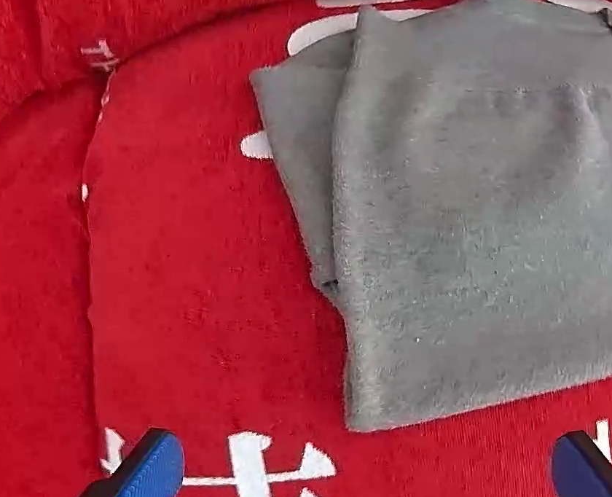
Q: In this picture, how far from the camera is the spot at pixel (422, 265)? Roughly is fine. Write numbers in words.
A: Twenty-six centimetres
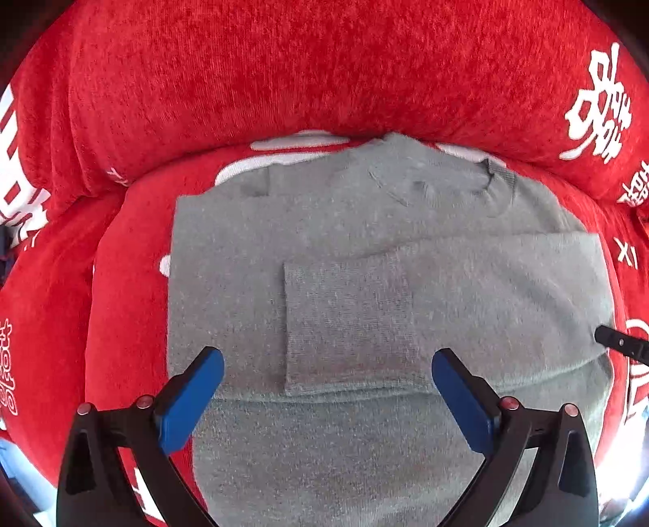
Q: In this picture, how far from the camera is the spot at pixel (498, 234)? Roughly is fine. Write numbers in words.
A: Eighteen centimetres
